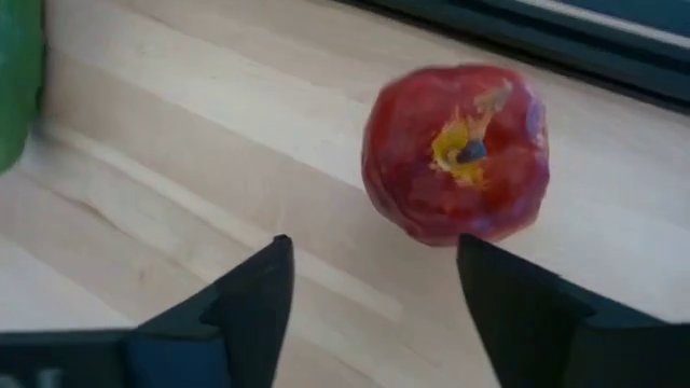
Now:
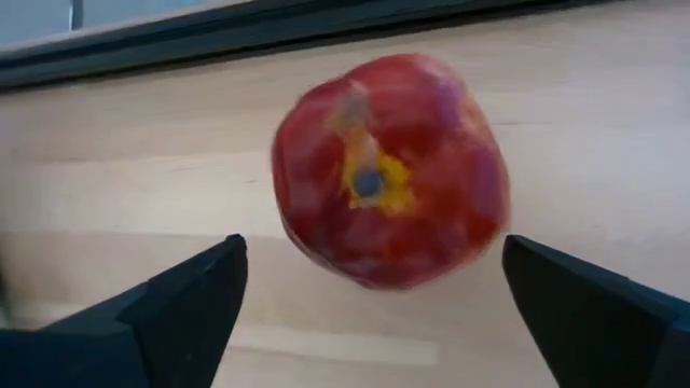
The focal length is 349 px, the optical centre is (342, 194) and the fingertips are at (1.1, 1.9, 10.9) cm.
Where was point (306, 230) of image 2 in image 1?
[389, 171]
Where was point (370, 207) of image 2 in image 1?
[444, 172]
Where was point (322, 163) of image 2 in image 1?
[426, 125]
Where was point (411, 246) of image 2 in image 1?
[468, 212]
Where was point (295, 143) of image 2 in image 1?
[412, 103]
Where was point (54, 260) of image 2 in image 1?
[101, 99]
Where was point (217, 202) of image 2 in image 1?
[277, 117]
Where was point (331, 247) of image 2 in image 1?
[403, 189]
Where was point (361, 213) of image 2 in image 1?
[435, 174]
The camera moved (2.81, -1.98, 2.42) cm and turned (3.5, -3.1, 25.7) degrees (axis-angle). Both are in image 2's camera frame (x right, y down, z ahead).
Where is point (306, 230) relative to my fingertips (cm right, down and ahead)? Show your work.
In image 1: (389, 171)
Lens distortion: small
With the camera's turn undone = (389, 171) rotated by (-3.5, 3.1, -25.7) degrees = (398, 169)
Disparity in x = 398 − 306 = 92 px
Pixels from centre = 398 − 342 = 56 px
Depth = (focal length × move right − pixels from centre × move ahead) ÷ disparity = (349 × 2.81 − 56 × 2.42) ÷ 92 = (980.69 − 135.52) ÷ 92 = 845.17 ÷ 92 = 9.2 cm
Right of the camera = (x − centre x) × depth ÷ focal length = (306 − 342) × 9.2 ÷ 349 = -0.9 cm
Down from the camera = (y − centre y) × depth ÷ focal length = (230 − 194) × 9.2 ÷ 349 = 0.9 cm
From the fingertips = (right, down, depth) − fingertips = (-0.9, 0.9, 9.2) − (1.1, 1.9, 10.9) = (-2.0, -1.0, -1.7) cm
Between the fingers? maybe
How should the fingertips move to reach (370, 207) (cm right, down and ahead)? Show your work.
In image 1: (444, 172)
Lens distortion: small
With the camera's turn undone = (444, 172) rotated by (-3.5, 3.1, -25.7) degrees = (448, 146)
Disparity in x = 448 − 370 = 78 px
Pixels from centre = 448 − 342 = 106 px
Depth = (focal length × move right − pixels from centre × move ahead) ÷ disparity = (349 × 2.81 − 106 × 2.42) ÷ 78 = (980.69 − 256.52) ÷ 78 = 724.17 ÷ 78 = 9.3 cm
Right of the camera = (x − centre x) × depth ÷ focal length = (370 − 342) × 9.3 ÷ 349 = 0.7 cm
Down from the camera = (y − centre y) × depth ÷ focal length = (207 − 194) × 9.3 ÷ 349 = 0.3 cm
From the fingertips = (right, down, depth) − fingertips = (0.7, 0.3, 9.3) − (1.1, 1.9, 10.9) = (-0.4, -1.6, -1.6) cm
Between the fingers? no
